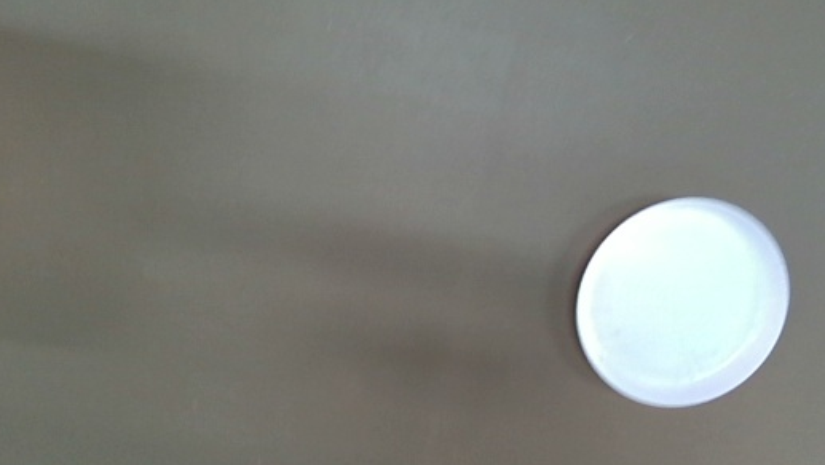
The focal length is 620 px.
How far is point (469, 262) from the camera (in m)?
0.54
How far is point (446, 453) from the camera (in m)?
0.58
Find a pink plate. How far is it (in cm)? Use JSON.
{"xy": [682, 301], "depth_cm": 54.8}
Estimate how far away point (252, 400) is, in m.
0.56
